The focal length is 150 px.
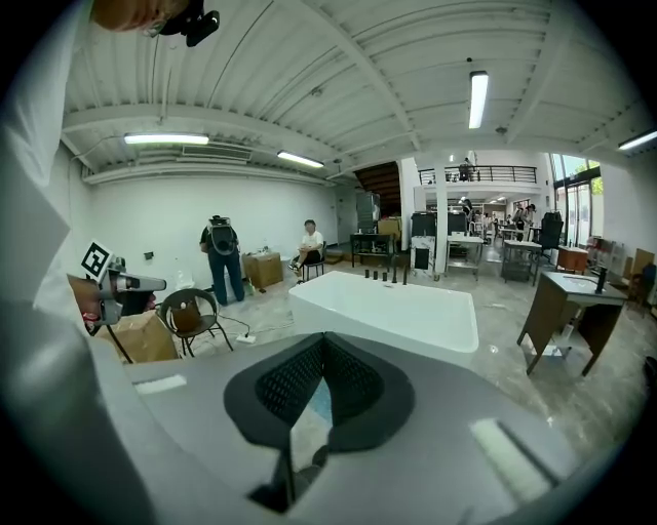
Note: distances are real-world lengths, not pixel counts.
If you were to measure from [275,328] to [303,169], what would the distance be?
4304mm

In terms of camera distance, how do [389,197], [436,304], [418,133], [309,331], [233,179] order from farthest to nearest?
1. [389,197]
2. [233,179]
3. [418,133]
4. [309,331]
5. [436,304]

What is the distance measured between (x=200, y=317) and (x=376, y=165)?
16.768ft

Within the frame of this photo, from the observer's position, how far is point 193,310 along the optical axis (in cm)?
117.2

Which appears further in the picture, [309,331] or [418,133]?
[418,133]

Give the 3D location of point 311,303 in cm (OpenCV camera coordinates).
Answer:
(-11.1, 36.6, 124.4)

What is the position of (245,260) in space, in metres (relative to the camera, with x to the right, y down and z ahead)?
(-1.793, 0.059, 3.314)

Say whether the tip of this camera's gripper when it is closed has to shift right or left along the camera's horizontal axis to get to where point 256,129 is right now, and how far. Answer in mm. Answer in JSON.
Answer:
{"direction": "left", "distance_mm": 1021}

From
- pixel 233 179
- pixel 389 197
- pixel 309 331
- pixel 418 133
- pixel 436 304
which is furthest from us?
pixel 389 197

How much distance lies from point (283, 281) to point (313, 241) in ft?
3.855

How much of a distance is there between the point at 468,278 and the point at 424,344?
3056mm

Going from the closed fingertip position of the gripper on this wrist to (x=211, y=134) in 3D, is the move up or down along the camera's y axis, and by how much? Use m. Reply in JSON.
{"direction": "up", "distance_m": 2.162}

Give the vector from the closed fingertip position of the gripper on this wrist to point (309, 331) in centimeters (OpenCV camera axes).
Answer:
(-13.8, 63.3, 126.6)

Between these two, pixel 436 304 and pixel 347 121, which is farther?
pixel 347 121

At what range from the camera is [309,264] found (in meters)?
3.118

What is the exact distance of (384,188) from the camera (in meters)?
4.605

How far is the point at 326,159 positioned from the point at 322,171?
3.878ft

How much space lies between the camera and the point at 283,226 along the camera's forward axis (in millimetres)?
4370

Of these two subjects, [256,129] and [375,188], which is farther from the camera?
[375,188]

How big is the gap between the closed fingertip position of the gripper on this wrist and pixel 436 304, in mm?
1276

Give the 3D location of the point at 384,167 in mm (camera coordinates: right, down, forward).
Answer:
(1703, -2609, 3954)

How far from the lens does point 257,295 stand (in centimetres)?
275.4

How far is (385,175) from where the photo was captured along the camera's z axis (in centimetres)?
420.5

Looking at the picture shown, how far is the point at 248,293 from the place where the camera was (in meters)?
2.865

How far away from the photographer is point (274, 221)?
411.7cm

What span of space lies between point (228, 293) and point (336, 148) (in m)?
3.933

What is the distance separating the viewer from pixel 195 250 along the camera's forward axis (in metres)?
2.691
